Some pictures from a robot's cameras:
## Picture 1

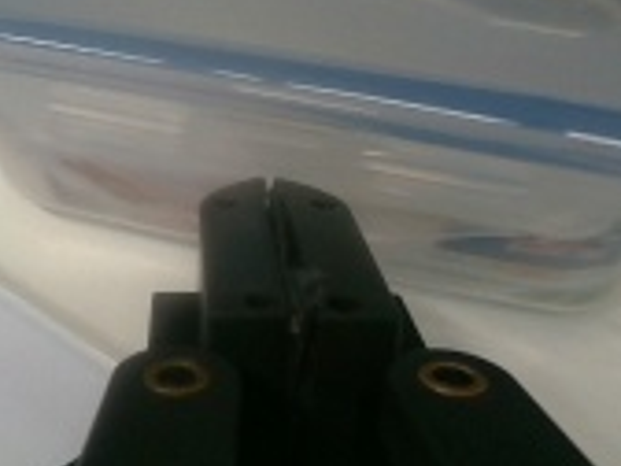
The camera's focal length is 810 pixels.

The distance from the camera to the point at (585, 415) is 132mm.
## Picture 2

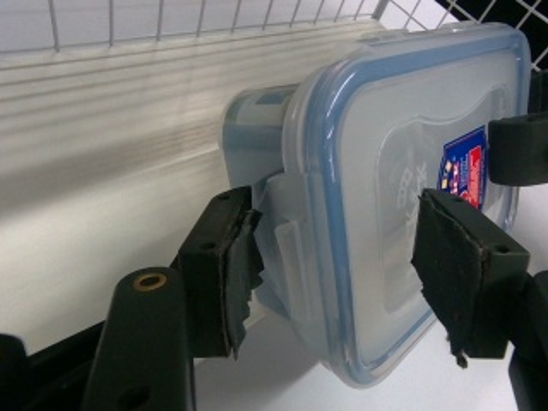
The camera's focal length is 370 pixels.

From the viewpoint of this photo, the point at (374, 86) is 88mm away.
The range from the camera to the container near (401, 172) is 100mm.
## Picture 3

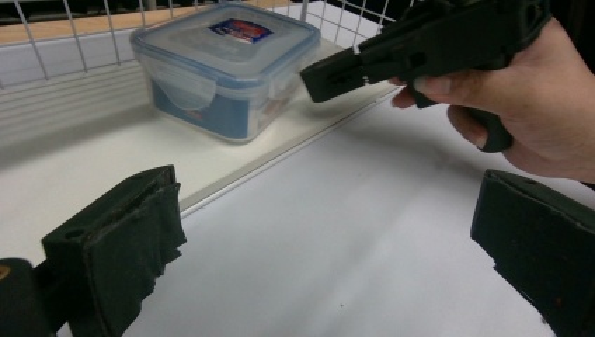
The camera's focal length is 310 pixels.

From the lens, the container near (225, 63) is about 183mm away.
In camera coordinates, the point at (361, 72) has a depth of 194mm.
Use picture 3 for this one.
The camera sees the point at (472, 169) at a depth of 255mm.
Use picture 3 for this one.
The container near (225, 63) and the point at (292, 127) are 73mm apart.
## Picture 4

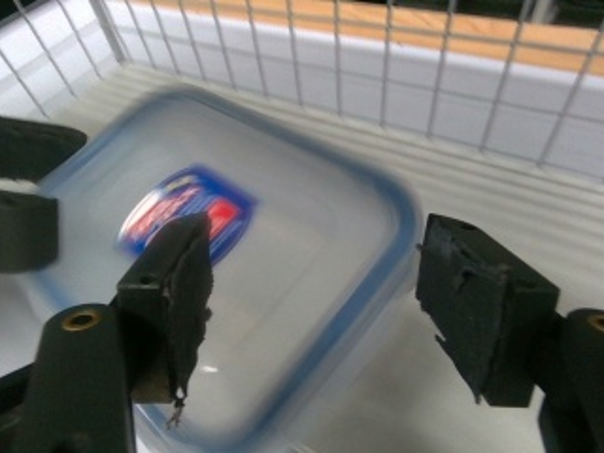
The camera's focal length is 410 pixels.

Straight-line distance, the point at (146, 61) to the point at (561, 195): 278mm.
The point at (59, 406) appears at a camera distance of 48mm.
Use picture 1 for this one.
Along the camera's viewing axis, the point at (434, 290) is 137mm out.
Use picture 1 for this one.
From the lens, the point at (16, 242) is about 145mm away.
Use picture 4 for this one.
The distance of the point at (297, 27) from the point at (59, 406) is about 210mm.
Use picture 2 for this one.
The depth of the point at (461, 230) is 78mm.
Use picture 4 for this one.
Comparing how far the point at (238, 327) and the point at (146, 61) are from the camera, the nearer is the point at (238, 327).
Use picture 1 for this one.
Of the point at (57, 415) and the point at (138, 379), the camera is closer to the point at (138, 379).
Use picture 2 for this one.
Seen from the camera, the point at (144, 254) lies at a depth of 141mm.
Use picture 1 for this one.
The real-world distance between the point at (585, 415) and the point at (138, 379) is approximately 86mm.
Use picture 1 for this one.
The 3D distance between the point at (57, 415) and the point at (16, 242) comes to 33mm.
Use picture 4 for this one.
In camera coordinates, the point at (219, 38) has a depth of 245mm.
